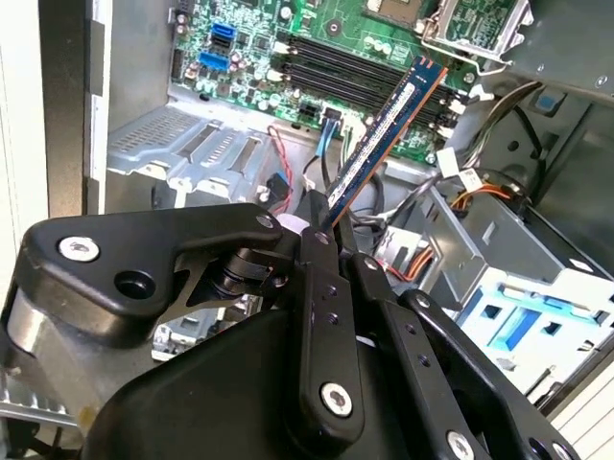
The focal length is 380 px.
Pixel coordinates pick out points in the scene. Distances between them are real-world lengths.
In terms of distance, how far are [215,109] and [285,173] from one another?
0.278 ft

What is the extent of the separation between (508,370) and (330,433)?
266 millimetres

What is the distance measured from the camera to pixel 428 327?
4.22 inches

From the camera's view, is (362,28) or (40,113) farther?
(362,28)

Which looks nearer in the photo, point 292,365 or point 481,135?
point 292,365

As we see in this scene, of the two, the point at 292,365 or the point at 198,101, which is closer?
the point at 292,365

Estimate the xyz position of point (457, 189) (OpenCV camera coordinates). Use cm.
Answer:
(14.1, -3.7, 35.2)

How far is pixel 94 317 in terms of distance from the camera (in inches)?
2.47

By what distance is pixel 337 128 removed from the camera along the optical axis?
0.323 meters

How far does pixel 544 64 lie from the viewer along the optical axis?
245 millimetres

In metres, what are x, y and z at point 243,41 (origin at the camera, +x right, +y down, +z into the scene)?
(-0.050, -0.151, 0.304)

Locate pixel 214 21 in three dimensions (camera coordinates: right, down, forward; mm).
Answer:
(-72, -164, 297)

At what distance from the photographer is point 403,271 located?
0.355 m

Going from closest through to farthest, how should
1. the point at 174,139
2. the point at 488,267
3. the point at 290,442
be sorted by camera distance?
the point at 290,442
the point at 488,267
the point at 174,139

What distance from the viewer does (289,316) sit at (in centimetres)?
8.8

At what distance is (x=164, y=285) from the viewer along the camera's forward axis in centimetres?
7.1

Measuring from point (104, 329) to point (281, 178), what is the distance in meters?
0.281

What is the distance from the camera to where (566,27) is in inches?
9.16

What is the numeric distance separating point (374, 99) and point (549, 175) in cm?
18.6

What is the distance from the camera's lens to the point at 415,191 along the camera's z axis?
32.7cm

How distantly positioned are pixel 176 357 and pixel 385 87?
0.299m

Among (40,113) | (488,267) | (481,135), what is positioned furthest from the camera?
(481,135)

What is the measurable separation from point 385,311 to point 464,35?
0.936ft
